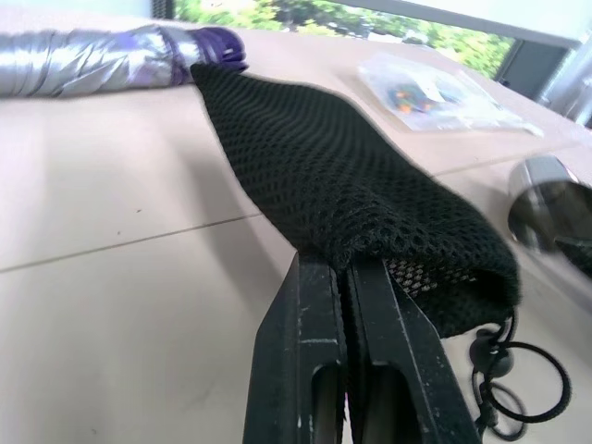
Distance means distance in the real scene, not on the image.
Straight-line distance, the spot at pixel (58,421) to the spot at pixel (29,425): 9 millimetres.
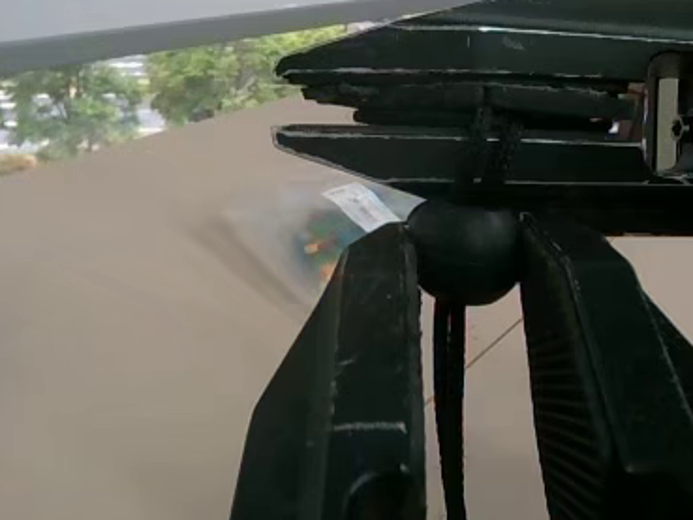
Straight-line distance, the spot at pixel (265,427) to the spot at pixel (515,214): 45 millimetres.
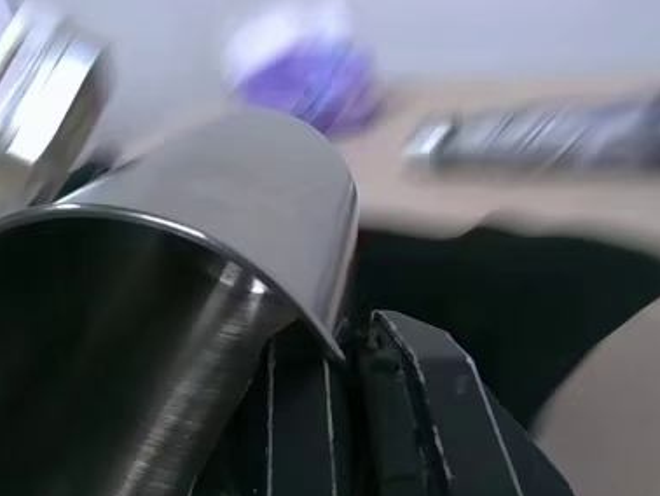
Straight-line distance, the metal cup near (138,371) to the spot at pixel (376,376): 73 millimetres.
